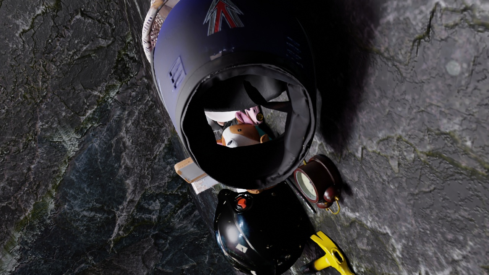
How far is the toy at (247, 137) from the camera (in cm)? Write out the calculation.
Endpoints: (235, 112), (266, 189)
True size ≈ 20.1 cm
Size in the image = sqrt((266 - 235)^2 + (189 - 112)^2) = 83 px
Focal length ≈ 350 px
Distance from the camera = focal length * true size / size in the image = 350 * 20.1 / 83 = 84.8 cm
